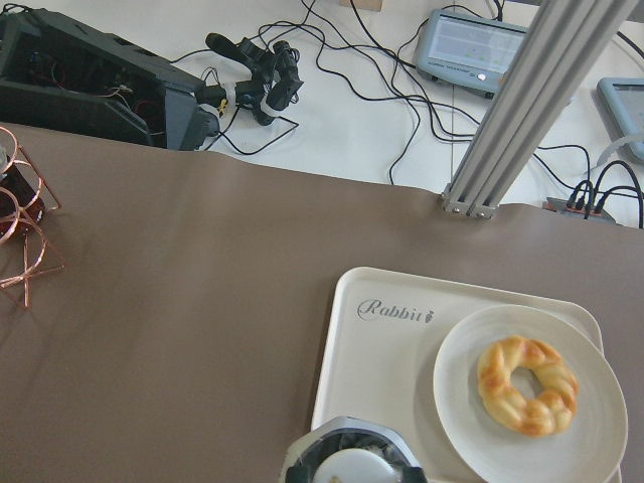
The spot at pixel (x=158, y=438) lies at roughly 0.453 m from the camera.
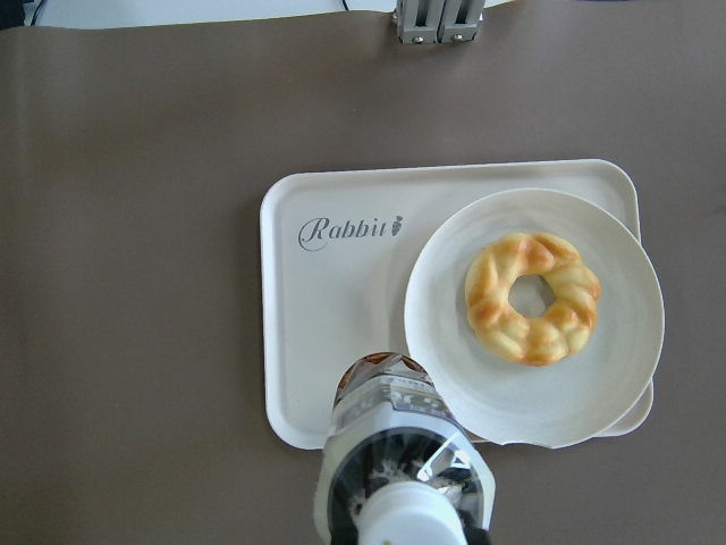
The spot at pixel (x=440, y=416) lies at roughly 0.209 m from the camera.
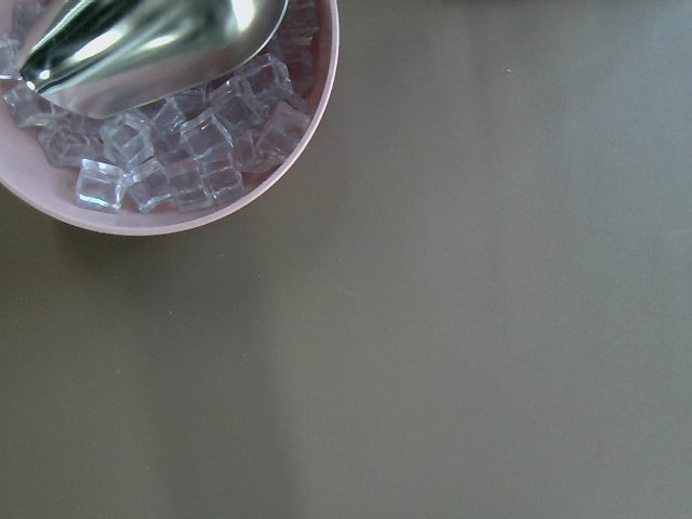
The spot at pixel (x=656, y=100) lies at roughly 0.347 m from the camera.
